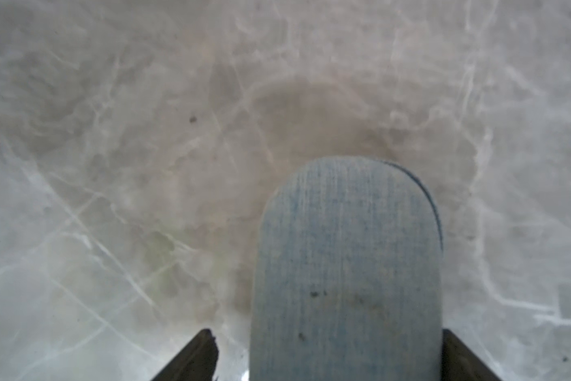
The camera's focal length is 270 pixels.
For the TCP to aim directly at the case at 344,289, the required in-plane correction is 0.006 m to the right and 0.030 m up.
